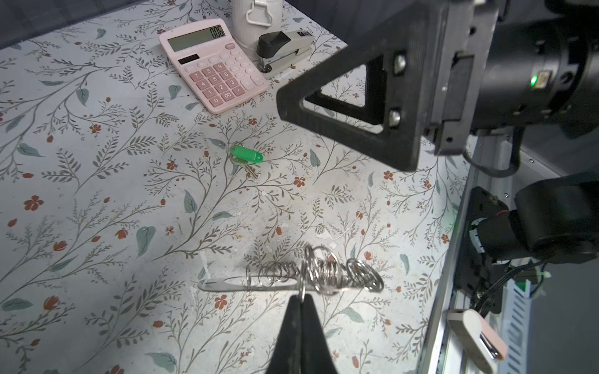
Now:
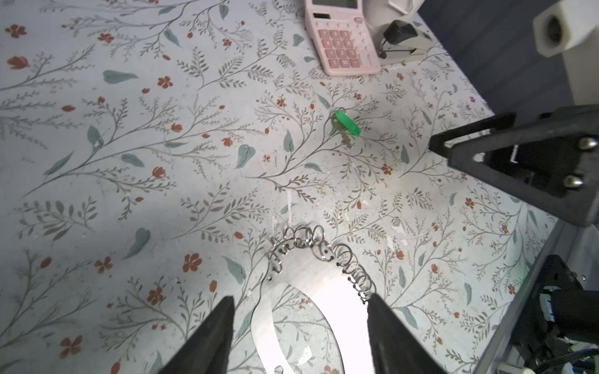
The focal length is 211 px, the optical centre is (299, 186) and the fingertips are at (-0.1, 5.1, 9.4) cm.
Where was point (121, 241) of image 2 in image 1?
out of view
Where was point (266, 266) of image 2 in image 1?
[196, 340]
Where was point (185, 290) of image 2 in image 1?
out of view
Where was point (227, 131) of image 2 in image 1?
[118, 222]
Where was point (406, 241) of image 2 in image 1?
[334, 242]
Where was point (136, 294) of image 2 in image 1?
out of view
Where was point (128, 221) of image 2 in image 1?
[29, 370]
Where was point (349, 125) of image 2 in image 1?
[250, 156]
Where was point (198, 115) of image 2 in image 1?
[82, 220]
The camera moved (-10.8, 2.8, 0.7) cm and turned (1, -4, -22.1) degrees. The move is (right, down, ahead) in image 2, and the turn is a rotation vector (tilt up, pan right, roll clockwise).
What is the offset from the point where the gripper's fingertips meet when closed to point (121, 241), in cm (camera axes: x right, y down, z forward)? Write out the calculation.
In image 1: out of view, so can't triangulate
Estimated depth ≈ 18.9 cm
Right of the camera ≈ -16.1 cm
Down from the camera ≈ 4.6 cm
From the fingertips = (right, down, depth) - fingertips = (-16.1, 4.6, 18.9) - (-0.1, 5.1, 9.4) = (-16.0, -0.5, 9.5) cm
Would closing now pinch that exact spot? no
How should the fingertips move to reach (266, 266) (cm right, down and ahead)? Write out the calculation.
In image 1: (196, 340)
Lens distortion: small
With the camera's turn undone = (196, 340) rotated by (-1, 4, 22.1) degrees = (163, 293)
Disparity in x = 163 - 266 = -103 px
Pixels from centre = 163 - 299 = -136 px
Depth = (focal length × move right - pixels from centre × move ahead) / disparity = (211 × (-10.8) - (-136) × 0.7) / (-103) = (-2278.8 - (-95.2)) / (-103) = -2183.6 / (-103) = 21.2 cm
Right of the camera ≈ -3.3 cm
Down from the camera ≈ 7.5 cm
From the fingertips = (right, down, depth) - fingertips = (-3.3, 7.5, 21.2) - (-0.1, 5.1, 9.4) = (-3.2, 2.4, 11.8) cm
Would closing now pinch that exact spot? no
